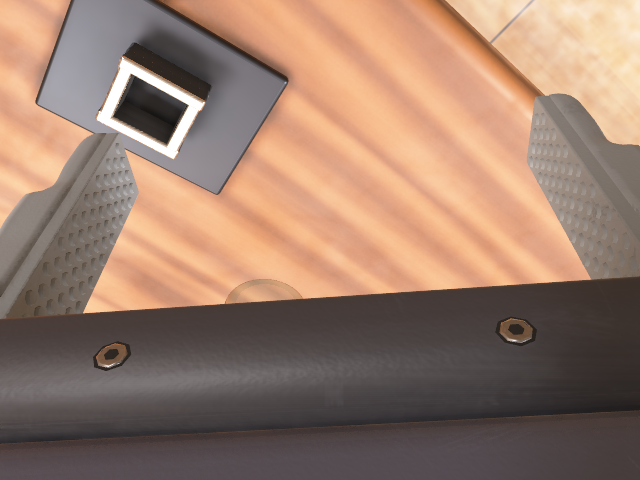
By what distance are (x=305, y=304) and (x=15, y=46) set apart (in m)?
0.355

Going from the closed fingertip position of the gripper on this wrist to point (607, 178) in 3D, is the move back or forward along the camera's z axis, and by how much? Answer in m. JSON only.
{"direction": "back", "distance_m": 0.043}

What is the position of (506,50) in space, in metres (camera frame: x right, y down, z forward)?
(0.369, -0.375, 1.157)

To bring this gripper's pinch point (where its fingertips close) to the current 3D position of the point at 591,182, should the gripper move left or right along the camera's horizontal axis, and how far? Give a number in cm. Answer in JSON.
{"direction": "right", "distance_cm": 5.4}

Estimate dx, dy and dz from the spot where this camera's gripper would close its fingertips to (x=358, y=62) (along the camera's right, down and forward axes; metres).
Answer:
(0.022, -0.083, 0.198)

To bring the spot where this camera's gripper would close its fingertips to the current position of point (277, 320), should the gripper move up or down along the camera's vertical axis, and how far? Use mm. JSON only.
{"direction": "down", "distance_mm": 36}

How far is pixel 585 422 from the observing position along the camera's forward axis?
60 millimetres

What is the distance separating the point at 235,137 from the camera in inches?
15.03

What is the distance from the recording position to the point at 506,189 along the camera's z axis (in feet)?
1.357

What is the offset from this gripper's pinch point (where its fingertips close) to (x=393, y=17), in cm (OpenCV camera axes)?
(4.2, -10.5, 18.1)

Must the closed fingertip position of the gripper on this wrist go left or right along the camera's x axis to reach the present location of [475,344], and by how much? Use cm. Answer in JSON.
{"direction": "right", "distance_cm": 1.7}

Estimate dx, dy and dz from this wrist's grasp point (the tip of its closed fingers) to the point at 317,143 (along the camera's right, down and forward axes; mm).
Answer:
(-3, -39, 231)

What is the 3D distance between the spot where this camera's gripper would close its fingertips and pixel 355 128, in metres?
0.230

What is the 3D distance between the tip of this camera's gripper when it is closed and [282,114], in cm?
22.7

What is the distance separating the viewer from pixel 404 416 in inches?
2.53

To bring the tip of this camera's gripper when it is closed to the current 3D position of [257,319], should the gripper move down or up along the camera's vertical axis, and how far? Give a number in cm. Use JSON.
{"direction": "down", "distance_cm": 3.6}

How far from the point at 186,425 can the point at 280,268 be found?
0.394 meters

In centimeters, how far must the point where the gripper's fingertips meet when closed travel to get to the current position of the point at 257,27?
21.4

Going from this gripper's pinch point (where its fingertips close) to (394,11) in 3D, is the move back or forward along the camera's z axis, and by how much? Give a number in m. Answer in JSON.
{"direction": "forward", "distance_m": 0.179}

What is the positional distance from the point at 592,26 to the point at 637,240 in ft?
3.941
